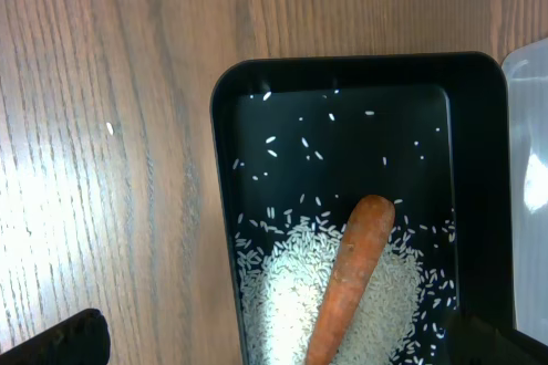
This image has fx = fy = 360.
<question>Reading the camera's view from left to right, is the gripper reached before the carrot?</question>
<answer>yes</answer>
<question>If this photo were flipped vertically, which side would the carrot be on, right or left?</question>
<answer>right</answer>
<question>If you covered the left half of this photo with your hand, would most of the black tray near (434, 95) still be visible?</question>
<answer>yes</answer>
